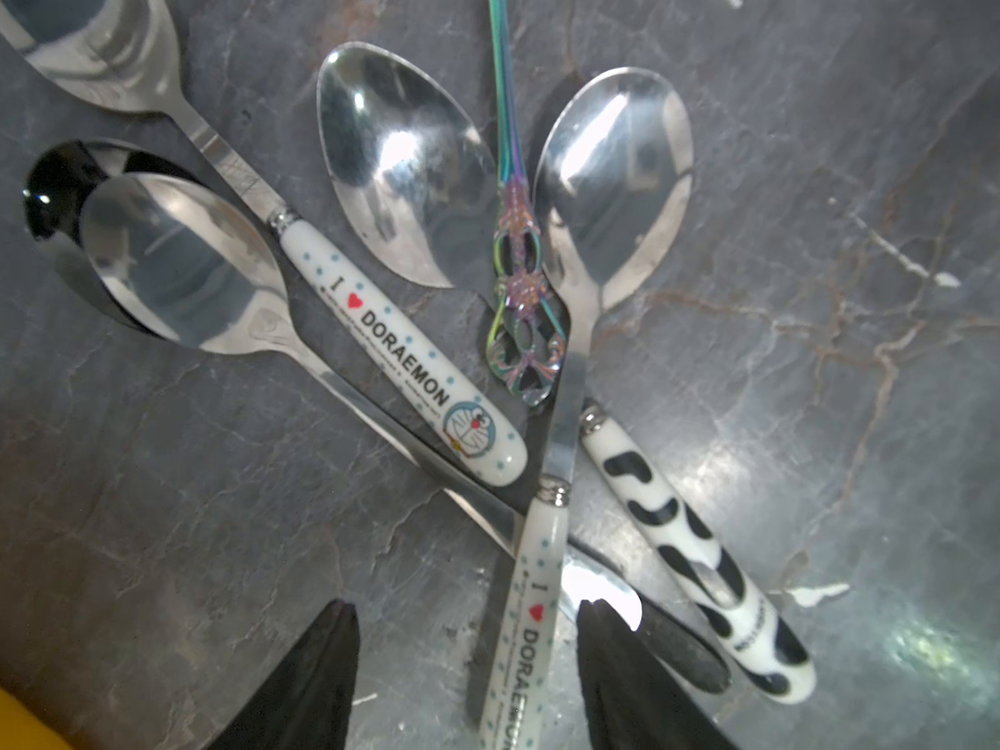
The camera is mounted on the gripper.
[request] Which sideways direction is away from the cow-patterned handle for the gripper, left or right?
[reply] left
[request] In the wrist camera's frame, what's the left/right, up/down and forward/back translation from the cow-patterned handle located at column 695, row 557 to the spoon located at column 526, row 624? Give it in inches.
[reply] left by 1.7 / down by 0.6 / forward by 0.0
